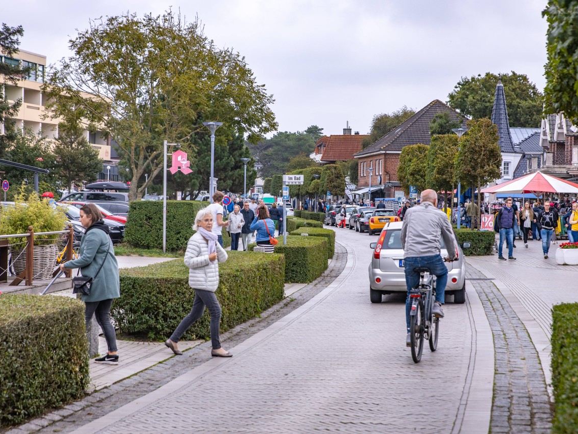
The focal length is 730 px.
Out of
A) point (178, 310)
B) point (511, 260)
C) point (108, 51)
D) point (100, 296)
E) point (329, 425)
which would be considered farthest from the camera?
point (108, 51)

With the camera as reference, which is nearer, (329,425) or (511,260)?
(329,425)

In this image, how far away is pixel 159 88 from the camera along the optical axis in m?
31.8

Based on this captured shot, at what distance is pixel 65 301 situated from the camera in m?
6.10

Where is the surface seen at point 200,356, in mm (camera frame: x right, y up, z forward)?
(-969, -1531, 7940)

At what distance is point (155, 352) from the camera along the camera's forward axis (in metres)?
8.03

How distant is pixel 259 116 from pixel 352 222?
12.6 metres

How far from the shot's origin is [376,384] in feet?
21.5

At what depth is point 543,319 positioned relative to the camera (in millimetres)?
10413

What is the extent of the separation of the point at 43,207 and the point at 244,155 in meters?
48.6

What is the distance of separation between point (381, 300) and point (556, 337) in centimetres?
770

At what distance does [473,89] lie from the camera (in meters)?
65.1

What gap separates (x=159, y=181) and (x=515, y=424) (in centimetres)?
5609

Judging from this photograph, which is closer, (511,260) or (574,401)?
(574,401)

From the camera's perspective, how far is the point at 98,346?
8.31 metres

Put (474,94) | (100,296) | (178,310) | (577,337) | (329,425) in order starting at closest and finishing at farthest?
(577,337), (329,425), (100,296), (178,310), (474,94)

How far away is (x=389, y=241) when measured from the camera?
12581 mm

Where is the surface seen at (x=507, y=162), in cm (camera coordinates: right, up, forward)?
(1843, 463, 6138)

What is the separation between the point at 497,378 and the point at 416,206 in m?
2.27

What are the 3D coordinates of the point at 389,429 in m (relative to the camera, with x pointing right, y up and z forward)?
(0.71, -1.50, 5.14)

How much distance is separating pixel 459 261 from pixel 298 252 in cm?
432

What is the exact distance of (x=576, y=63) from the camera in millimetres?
4781
